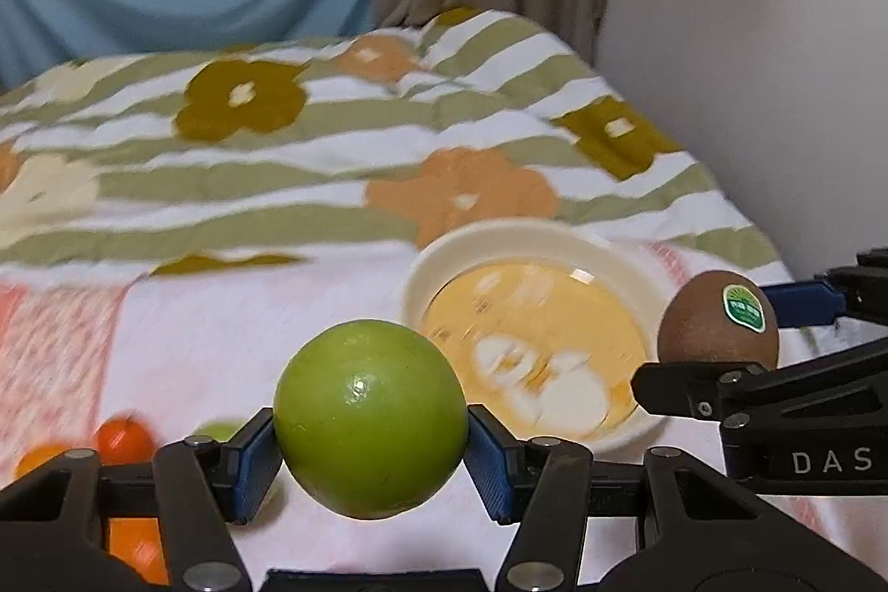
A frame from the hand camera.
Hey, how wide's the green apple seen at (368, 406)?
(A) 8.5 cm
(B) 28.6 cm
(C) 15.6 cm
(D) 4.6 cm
D

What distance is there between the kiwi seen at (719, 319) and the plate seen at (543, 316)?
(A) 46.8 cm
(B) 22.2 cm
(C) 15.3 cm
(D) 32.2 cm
B

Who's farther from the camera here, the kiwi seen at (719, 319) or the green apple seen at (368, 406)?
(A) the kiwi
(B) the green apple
A

